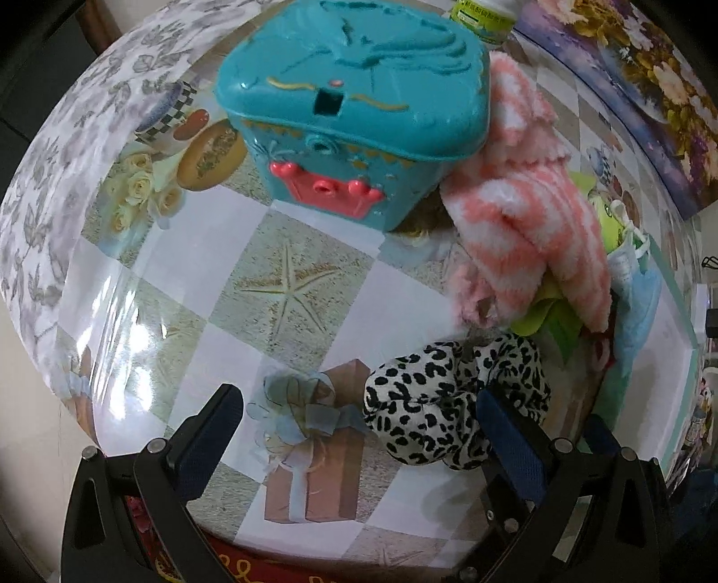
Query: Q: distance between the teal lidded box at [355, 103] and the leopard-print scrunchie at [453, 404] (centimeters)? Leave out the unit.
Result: 10.7
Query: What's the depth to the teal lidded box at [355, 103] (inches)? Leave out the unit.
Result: 2.0
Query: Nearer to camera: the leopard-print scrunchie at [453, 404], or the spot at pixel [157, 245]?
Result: leopard-print scrunchie at [453, 404]
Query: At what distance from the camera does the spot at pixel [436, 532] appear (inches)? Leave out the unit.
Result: 4.9
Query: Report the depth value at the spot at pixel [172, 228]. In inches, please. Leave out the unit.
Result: 4.9
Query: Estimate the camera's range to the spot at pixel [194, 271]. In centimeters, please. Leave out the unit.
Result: 12.6
